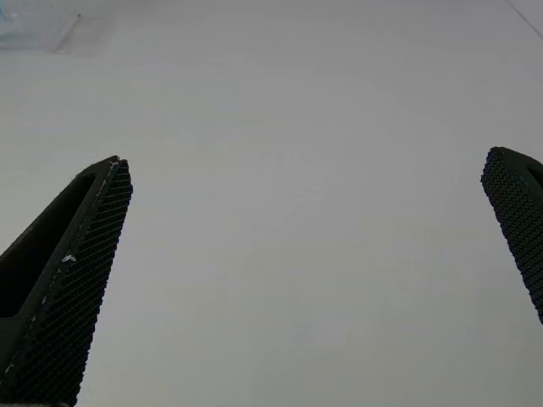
(1) What's the straight distance from the point at (x=476, y=341) over to the point at (x=377, y=215)? [cm] Number only.
Solution: 10.1
(2) Could you estimate how far the point at (x=476, y=341) is from the camera? [cm] Number only.
Solution: 26.0
(3) The point at (x=106, y=224) vs the point at (x=503, y=95): is the first one nearer the camera? Answer yes or no.
Solution: yes
(4) the point at (x=377, y=215) further from lens than the point at (x=534, y=194)
Answer yes or no.
Solution: yes
